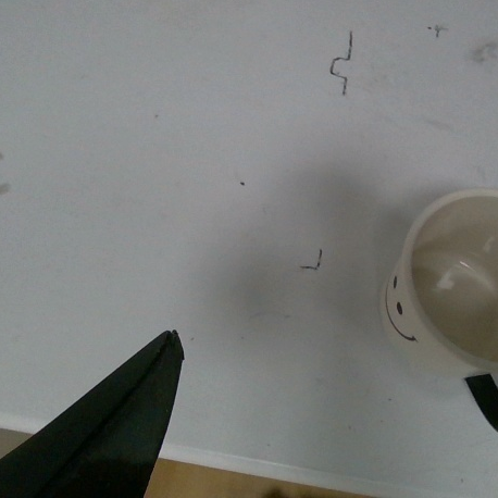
Please estimate how far the mug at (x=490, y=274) lies ahead of the gripper tips along its pointing axis.
A) 6.6 inches
B) 2.1 inches
C) 3.7 inches
Answer:
A) 6.6 inches
How far do I shift left or right to line up with the mug?
A) left by 4.5 inches
B) right by 4.5 inches
Answer:
B) right by 4.5 inches
